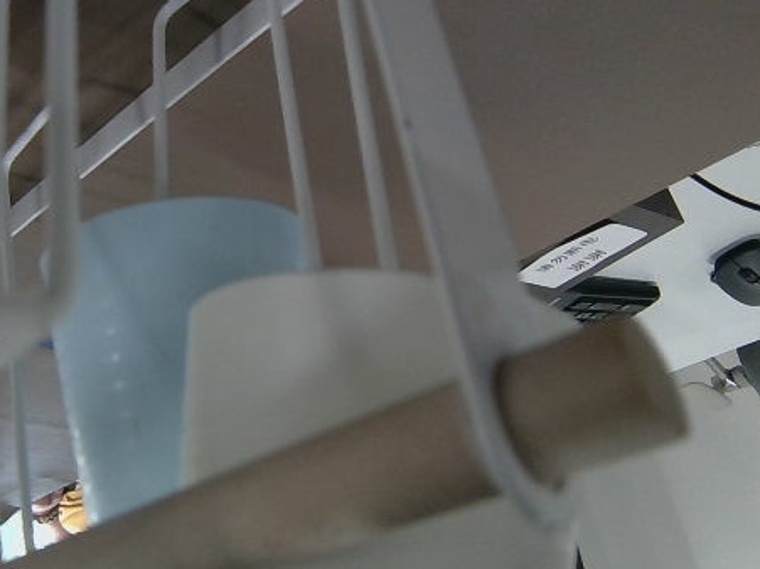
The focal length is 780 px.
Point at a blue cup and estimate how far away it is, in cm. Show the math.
Position in the image: (154, 258)
Endpoints: (76, 451), (219, 197)
Size in the image = sqrt((219 - 76)^2 + (451 - 197)^2) = 291 px
Actual size: about 6.9 cm
Depth = focal length * actual size / size in the image = 780 * 6.9 / 291 = 18.5 cm
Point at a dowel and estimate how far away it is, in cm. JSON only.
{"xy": [587, 401], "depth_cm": 7.4}
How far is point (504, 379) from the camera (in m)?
0.080
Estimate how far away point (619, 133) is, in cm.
34.3
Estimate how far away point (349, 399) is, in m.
0.104
